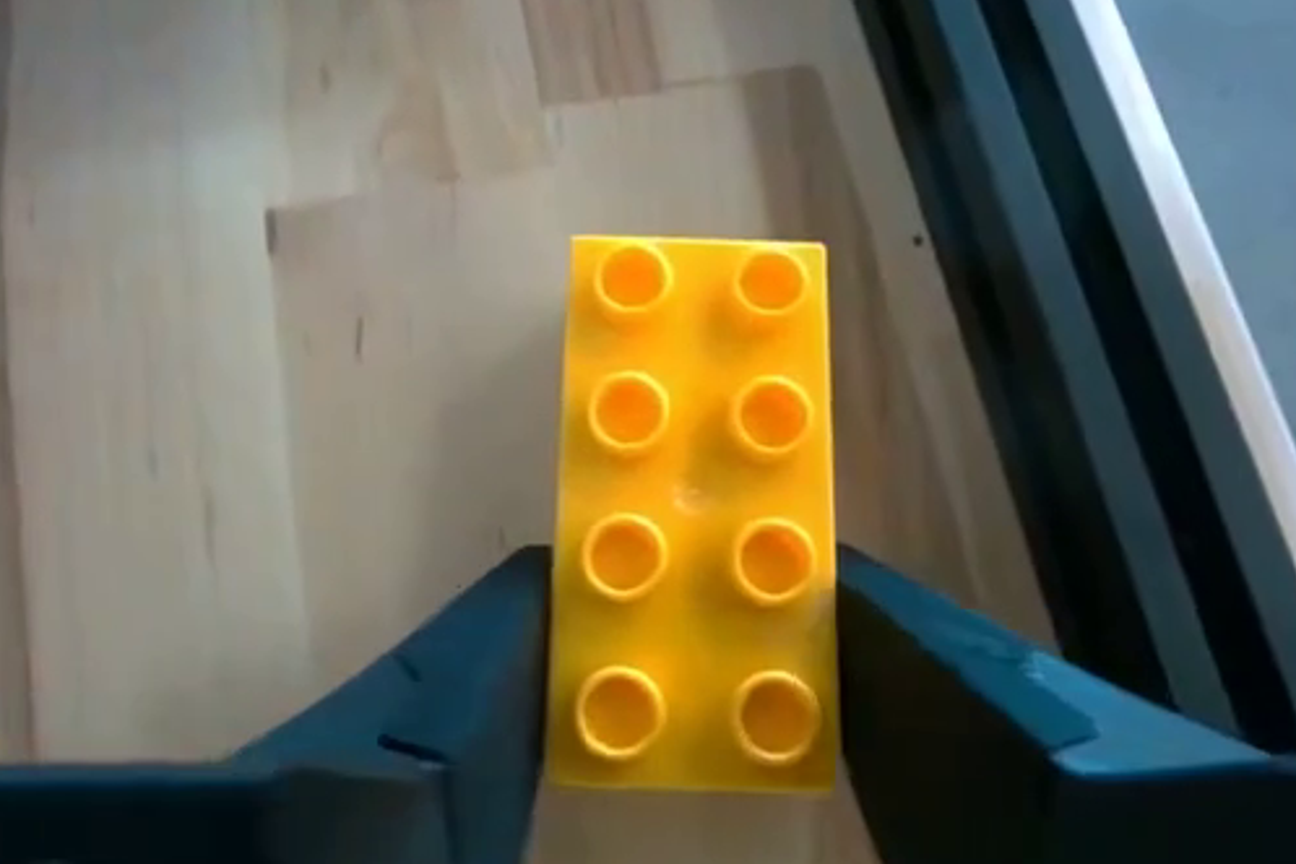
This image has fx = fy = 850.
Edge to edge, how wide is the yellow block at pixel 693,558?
approximately 0.030 m

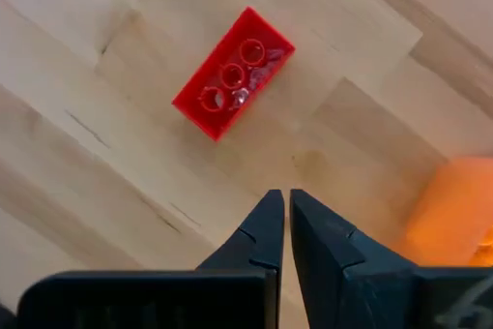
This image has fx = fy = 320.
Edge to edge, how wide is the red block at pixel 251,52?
approximately 0.031 m

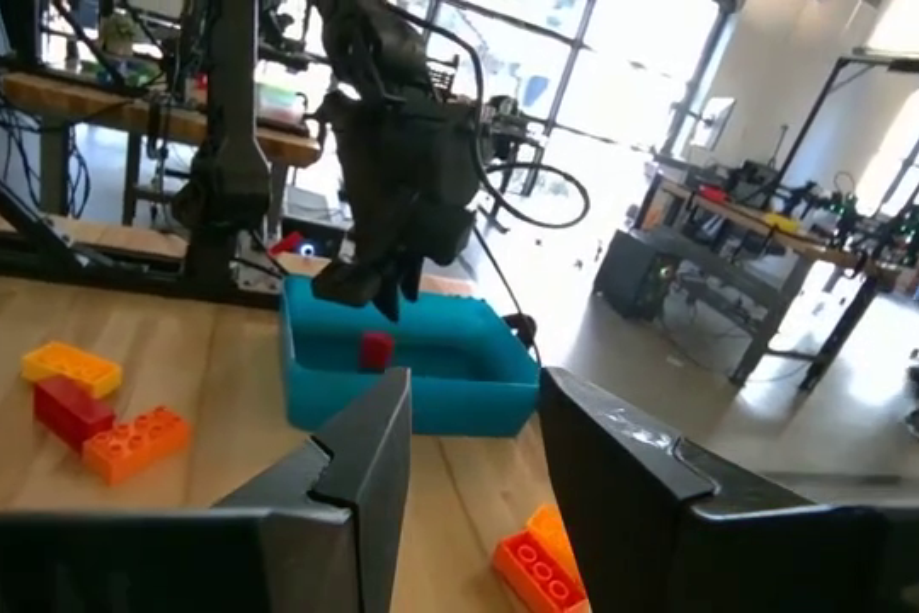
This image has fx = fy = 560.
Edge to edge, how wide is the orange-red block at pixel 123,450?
approximately 0.034 m

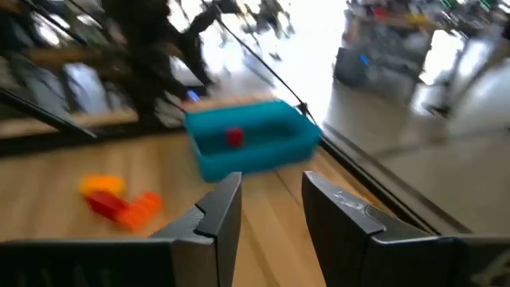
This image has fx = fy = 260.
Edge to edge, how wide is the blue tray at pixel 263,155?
approximately 0.268 m

